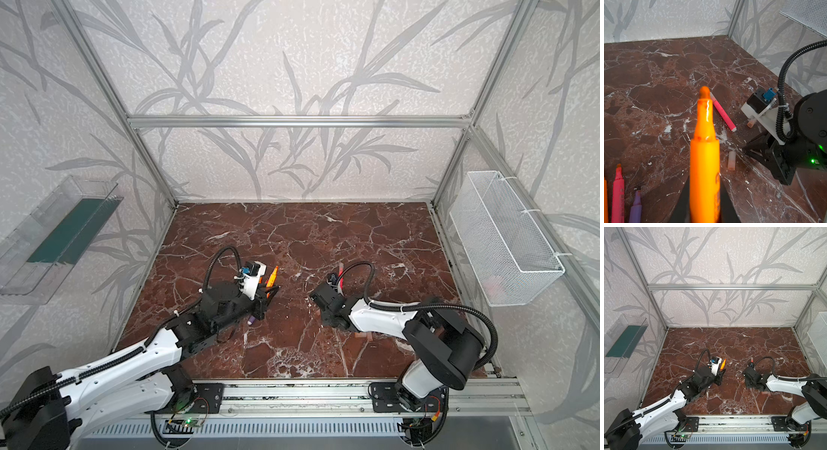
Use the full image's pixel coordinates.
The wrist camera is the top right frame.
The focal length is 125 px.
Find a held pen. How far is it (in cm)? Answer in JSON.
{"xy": [704, 154], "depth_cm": 6.1}
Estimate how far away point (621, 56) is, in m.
0.396
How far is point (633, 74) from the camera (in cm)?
36.5
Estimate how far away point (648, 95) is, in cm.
33.4
